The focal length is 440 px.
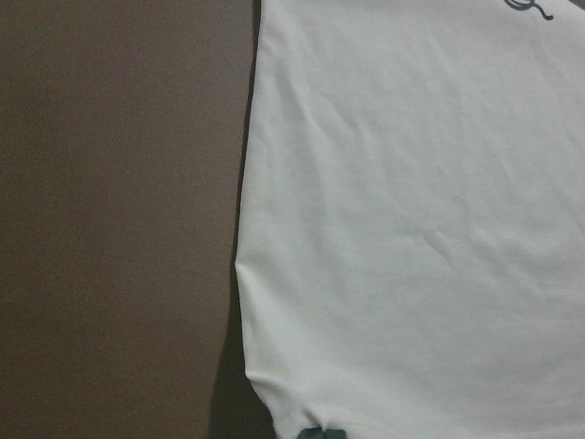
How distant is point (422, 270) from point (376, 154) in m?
0.06

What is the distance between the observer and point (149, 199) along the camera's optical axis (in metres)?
0.19

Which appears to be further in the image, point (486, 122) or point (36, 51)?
point (486, 122)

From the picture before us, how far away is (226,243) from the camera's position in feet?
0.64

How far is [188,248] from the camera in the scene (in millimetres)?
188

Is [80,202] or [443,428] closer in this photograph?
[80,202]

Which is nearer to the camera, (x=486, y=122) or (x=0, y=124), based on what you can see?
(x=0, y=124)

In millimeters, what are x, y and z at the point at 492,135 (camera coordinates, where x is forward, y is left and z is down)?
(250, -114, -48)

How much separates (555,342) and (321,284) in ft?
0.47

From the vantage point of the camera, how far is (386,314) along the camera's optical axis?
21.2 cm

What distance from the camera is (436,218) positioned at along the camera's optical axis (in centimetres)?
23.0

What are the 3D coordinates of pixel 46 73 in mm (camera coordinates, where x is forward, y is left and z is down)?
(180, 101, -60)

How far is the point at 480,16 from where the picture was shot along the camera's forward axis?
26.0 cm

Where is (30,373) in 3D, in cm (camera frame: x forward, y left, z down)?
(16.3, 9.8, 5.8)

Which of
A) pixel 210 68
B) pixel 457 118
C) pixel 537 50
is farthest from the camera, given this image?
pixel 537 50

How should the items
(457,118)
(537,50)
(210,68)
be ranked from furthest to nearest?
(537,50), (457,118), (210,68)

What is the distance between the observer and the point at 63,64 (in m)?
0.18

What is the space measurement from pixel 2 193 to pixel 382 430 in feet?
0.61

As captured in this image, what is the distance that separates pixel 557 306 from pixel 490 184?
3.11 inches

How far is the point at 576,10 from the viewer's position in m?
0.29

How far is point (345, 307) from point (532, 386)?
0.12 m

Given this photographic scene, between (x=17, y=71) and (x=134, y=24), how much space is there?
5.2 cm

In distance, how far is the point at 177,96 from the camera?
0.20 meters
